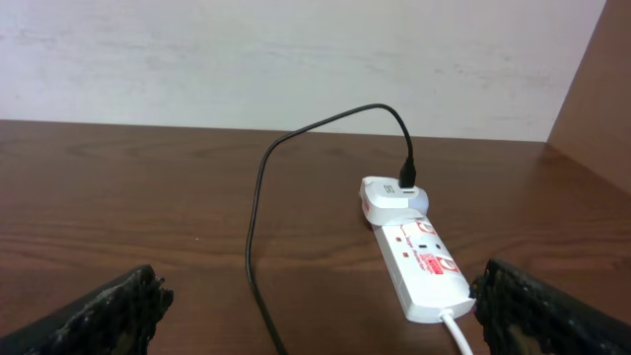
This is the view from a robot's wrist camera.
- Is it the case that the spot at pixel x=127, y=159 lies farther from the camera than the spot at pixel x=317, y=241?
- yes
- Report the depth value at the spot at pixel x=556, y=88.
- 61.7 cm
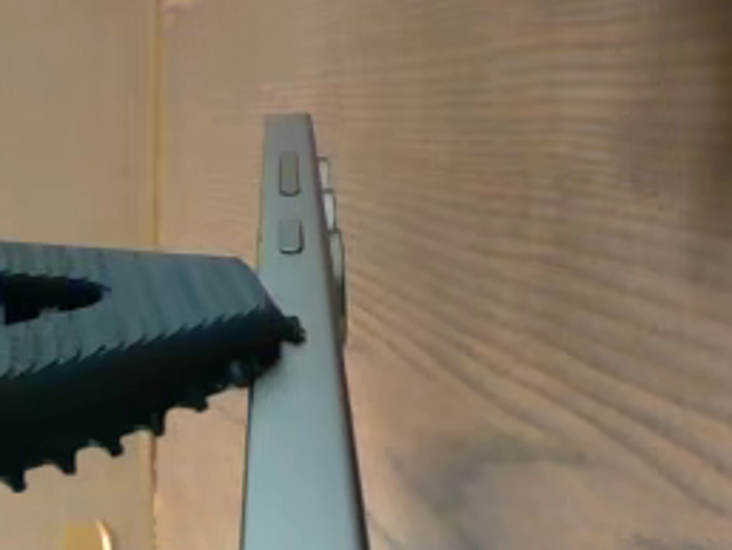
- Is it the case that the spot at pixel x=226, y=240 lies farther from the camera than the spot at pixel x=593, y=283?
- yes
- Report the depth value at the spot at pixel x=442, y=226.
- 31.8 cm
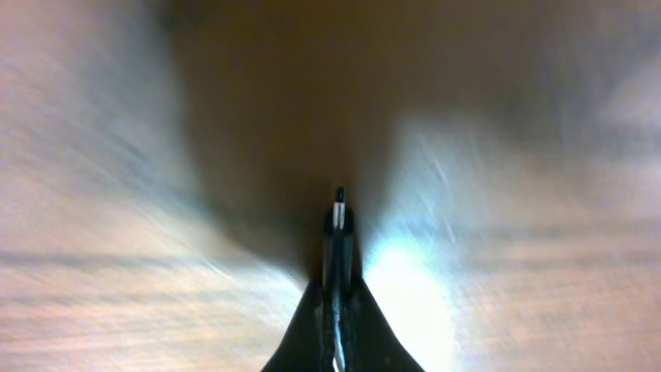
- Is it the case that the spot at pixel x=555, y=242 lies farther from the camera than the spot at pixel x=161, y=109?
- yes
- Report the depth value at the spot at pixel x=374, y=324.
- 7.2 cm
